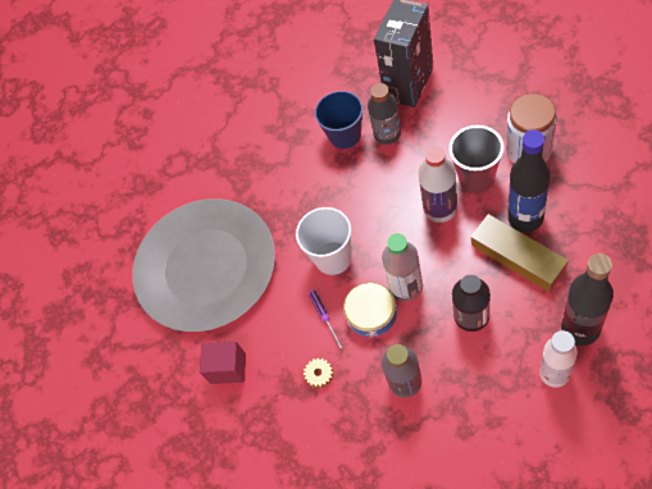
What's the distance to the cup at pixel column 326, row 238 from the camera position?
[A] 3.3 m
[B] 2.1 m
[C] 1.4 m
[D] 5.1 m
C
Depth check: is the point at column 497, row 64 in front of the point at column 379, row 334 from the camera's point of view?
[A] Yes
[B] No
B
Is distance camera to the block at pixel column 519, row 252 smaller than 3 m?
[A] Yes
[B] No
A
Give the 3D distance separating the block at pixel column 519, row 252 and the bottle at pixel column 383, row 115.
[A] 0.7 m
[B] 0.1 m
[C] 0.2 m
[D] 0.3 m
D
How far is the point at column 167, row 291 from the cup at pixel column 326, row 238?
0.3 m
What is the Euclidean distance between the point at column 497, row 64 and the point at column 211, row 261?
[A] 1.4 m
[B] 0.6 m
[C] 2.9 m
B
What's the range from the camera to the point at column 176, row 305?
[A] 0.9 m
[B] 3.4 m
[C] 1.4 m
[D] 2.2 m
C
